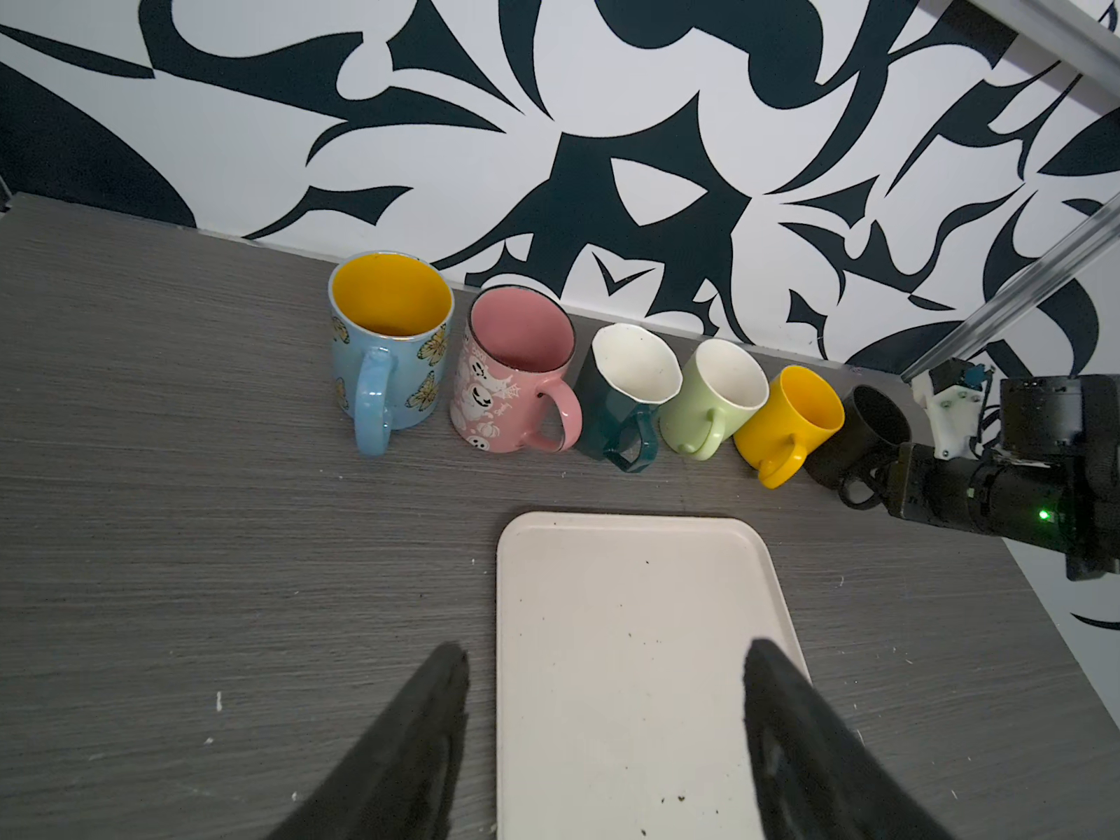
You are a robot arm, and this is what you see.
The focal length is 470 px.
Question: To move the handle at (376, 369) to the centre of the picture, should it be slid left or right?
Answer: Right

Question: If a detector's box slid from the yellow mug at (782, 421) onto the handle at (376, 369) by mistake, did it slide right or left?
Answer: Left

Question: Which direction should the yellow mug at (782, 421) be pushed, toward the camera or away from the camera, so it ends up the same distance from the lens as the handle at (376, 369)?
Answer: Toward the camera

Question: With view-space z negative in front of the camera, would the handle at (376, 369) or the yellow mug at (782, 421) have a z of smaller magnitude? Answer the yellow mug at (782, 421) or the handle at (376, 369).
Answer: The handle

